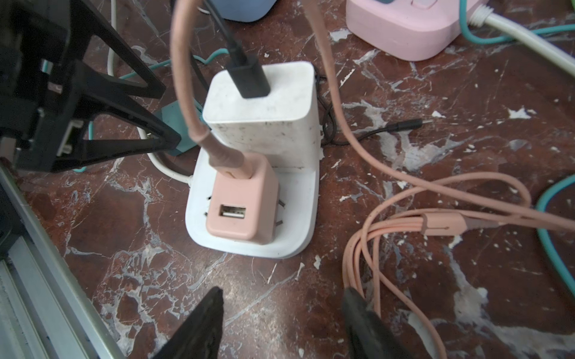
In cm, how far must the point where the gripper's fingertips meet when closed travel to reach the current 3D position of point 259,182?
5.0

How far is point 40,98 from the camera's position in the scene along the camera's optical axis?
107 mm

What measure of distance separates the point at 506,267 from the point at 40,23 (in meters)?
0.291

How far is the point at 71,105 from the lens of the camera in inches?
4.08

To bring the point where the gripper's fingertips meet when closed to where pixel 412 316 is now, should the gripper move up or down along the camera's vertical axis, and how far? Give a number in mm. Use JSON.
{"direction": "down", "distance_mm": 30}

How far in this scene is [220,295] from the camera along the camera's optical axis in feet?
0.295

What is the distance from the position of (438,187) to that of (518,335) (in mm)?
88

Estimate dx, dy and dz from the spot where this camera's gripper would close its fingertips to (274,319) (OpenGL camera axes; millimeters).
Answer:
(-3, -44, -52)

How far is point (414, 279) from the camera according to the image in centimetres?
13.3

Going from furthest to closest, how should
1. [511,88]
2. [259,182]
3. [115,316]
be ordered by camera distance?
[115,316] > [511,88] > [259,182]

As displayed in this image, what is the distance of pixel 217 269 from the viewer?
16.8cm

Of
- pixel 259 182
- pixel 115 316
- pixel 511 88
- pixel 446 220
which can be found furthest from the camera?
pixel 115 316

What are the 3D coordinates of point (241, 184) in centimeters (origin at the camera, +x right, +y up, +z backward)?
(-1.8, -0.2, -9.7)

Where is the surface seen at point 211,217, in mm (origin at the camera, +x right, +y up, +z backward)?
(-32, -16, -95)

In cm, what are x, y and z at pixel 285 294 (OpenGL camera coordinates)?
(0.4, -7.9, -14.9)

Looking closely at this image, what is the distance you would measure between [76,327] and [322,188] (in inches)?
9.88

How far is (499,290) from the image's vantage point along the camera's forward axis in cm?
12.1

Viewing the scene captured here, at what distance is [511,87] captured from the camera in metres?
0.151

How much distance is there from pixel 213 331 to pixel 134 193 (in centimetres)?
18.9

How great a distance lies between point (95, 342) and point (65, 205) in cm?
15.0

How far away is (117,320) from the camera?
177 millimetres

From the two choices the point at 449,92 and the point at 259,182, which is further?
the point at 449,92

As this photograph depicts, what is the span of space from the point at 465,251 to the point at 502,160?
6.6cm

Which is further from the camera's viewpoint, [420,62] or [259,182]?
[420,62]

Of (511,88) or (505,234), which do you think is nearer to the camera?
(505,234)

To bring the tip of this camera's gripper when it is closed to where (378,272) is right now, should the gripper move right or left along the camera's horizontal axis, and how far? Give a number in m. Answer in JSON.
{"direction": "right", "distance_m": 0.064}

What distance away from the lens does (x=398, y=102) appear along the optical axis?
170 millimetres
